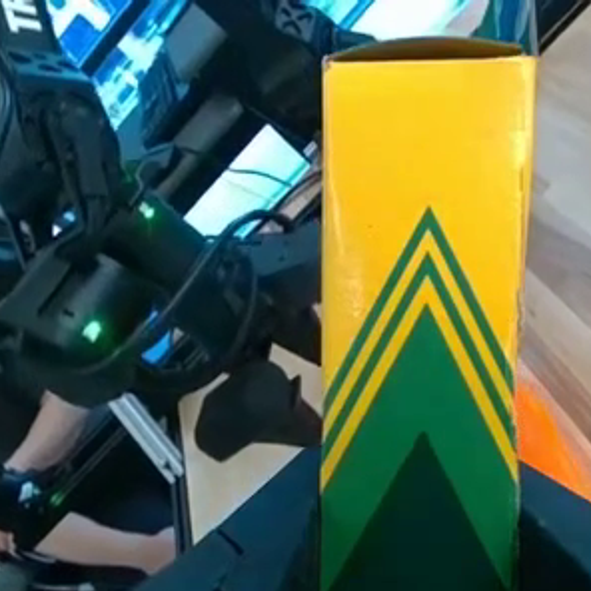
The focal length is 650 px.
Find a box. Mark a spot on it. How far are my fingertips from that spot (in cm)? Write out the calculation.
Where the fingertips would meet: pixel (406, 471), depth: about 10.9 cm
Box: pixel (428, 98), depth: about 7.5 cm
Forward = object depth - fingertip depth = 7.5 - 10.9 = -3.4 cm
Right of the fingertips: about -0.1 cm
Down from the fingertips: about -4.9 cm
Straight-line distance = sqrt(forward^2 + right^2 + down^2) = sqrt((-3.4)^2 + (-0.1)^2 + (-4.9)^2) = 6.0 cm
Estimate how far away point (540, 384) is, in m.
0.404
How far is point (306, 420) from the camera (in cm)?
37.3
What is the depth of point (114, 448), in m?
0.751
